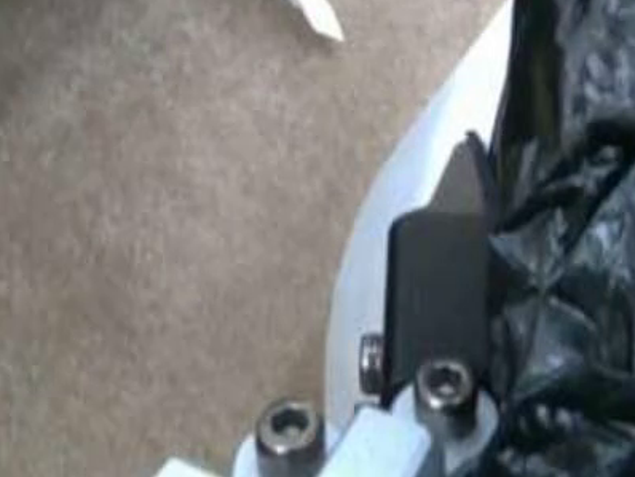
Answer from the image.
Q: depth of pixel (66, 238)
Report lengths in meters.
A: 0.486
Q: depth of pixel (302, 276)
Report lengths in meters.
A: 0.514
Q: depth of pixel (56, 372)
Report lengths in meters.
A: 0.456
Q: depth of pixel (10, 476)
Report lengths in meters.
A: 0.432
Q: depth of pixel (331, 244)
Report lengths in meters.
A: 0.527
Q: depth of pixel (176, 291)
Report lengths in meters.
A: 0.490
